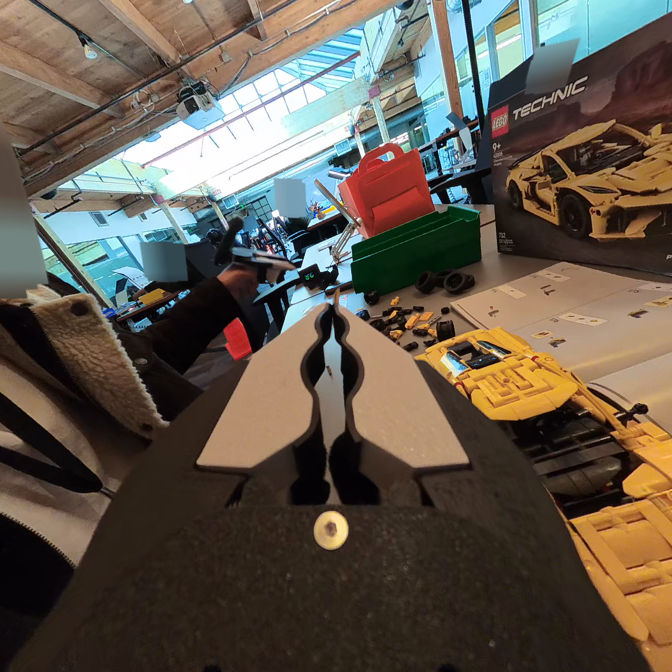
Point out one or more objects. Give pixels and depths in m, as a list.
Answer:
- half-built yellow brick car (509,385): 0.216 m
- green bin (414,251): 0.604 m

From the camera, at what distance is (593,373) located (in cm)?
25.7

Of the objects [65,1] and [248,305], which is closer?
[248,305]

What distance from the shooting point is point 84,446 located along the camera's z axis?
0.857 ft

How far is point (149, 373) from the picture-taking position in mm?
348

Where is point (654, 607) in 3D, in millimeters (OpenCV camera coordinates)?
(138, 118, 123)

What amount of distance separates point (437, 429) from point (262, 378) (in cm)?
5.2

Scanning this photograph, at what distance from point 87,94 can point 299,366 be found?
5409 mm

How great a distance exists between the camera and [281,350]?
0.10 m

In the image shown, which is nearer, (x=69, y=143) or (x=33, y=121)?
(x=33, y=121)

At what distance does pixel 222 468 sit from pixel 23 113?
19.197 feet

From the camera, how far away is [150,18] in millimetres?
3085

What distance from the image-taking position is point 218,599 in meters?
0.04

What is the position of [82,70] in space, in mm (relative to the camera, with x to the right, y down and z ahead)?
(-2988, -3123, 3317)

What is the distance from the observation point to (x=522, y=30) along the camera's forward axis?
4.26m

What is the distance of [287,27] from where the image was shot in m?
3.75

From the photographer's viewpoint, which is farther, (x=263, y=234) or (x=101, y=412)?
(x=263, y=234)

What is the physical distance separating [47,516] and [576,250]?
69.1 cm
